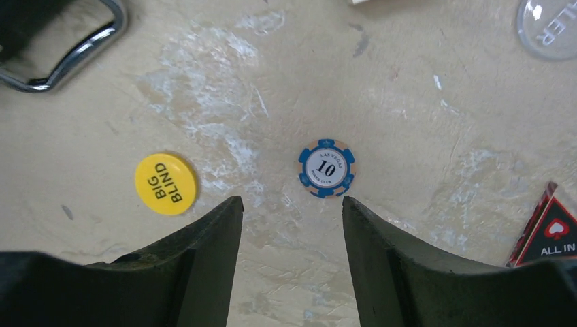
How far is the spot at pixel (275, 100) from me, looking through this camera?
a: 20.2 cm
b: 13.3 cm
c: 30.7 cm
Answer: a
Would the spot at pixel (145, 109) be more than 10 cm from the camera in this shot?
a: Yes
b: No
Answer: a
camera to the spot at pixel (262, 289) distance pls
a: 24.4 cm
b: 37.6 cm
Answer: a
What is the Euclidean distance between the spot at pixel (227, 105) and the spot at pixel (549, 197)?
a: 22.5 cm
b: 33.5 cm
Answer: a
